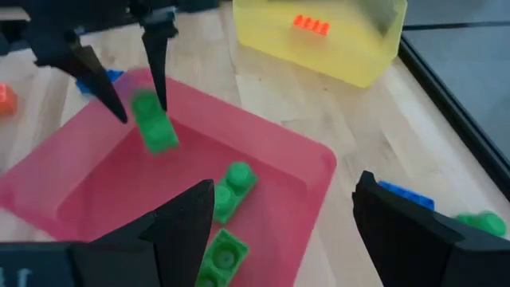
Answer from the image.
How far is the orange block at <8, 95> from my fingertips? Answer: 39.8 centimeters
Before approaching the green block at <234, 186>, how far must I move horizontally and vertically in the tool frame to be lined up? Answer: 3.3 centimeters to the left, 7.7 centimeters down
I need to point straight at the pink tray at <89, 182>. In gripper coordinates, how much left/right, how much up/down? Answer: 19.7 centimeters to the left, 8.3 centimeters down
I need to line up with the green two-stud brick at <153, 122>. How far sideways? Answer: 12.3 centimeters to the left
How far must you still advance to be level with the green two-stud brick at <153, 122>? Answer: 17.4 centimeters
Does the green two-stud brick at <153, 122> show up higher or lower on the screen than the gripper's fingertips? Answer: higher
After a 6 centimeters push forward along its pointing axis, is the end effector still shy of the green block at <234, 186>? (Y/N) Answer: Y
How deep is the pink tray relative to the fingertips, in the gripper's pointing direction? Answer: 15.6 centimeters
